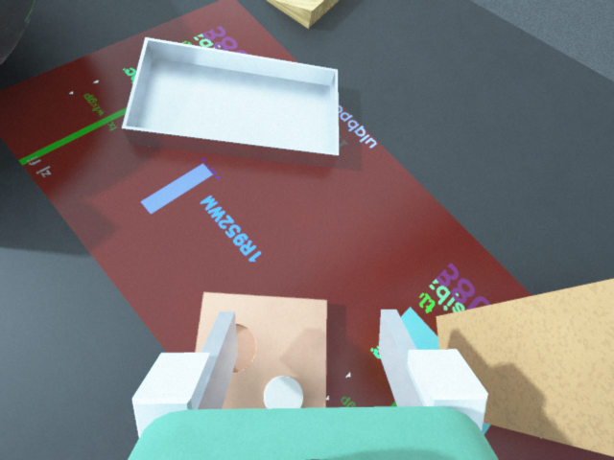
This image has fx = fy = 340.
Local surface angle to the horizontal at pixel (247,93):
0 degrees
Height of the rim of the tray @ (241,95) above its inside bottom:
1.5 cm
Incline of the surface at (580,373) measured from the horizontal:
90 degrees
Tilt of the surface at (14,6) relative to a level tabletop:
82 degrees
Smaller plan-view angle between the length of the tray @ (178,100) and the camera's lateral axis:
1 degree
